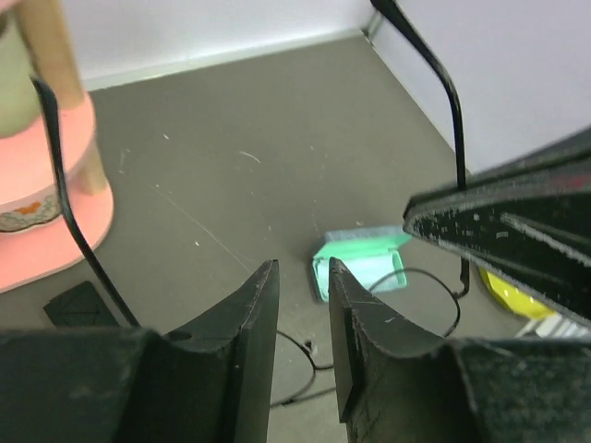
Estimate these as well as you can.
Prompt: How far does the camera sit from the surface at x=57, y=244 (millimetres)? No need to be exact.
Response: 435 mm

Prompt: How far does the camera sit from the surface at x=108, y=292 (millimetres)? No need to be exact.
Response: 423 mm

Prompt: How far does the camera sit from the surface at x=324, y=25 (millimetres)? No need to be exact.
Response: 809 mm

